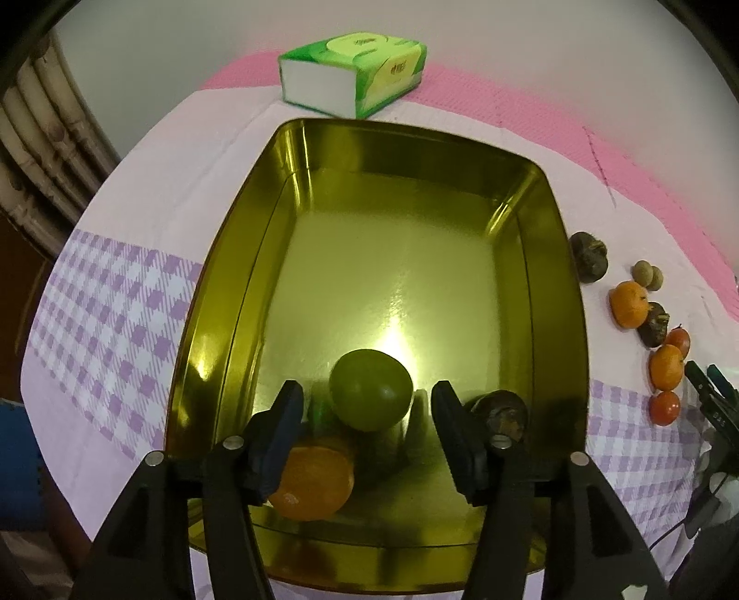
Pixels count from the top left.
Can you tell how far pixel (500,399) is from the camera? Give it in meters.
0.123 m.
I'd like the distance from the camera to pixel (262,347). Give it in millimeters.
146 mm.
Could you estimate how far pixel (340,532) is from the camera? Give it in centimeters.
11.6 cm.
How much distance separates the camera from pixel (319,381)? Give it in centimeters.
14.2 cm.
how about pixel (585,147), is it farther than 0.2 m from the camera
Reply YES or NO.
YES.
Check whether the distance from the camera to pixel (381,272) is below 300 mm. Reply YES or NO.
YES.
